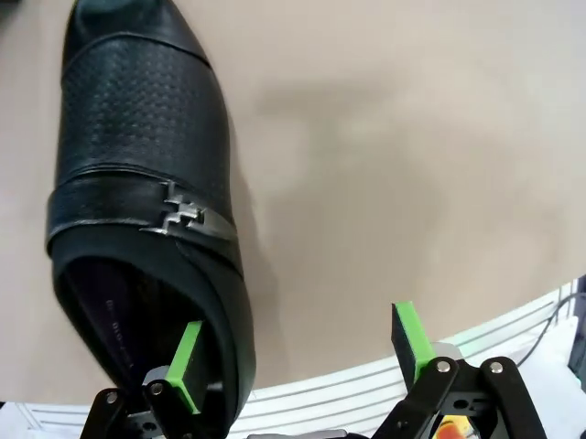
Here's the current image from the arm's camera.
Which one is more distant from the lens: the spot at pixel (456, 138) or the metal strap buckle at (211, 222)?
The spot at pixel (456, 138).
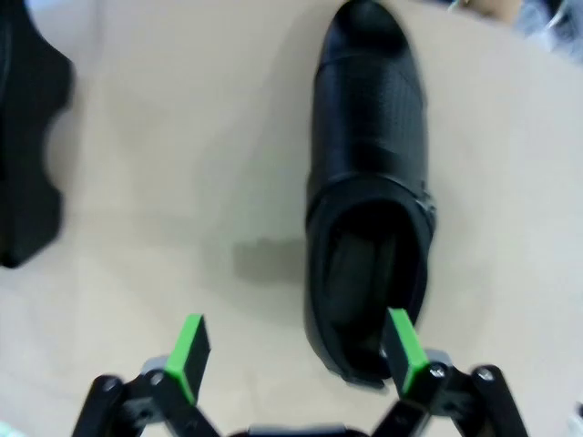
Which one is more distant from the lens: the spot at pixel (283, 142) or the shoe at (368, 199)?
The spot at pixel (283, 142).
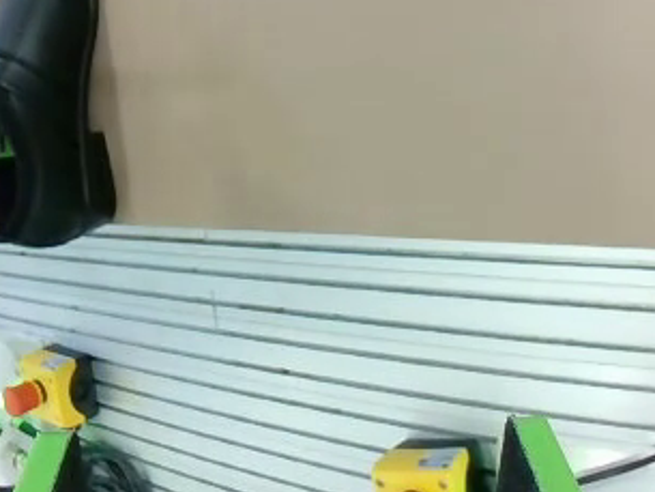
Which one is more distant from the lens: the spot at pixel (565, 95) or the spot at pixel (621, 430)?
The spot at pixel (621, 430).
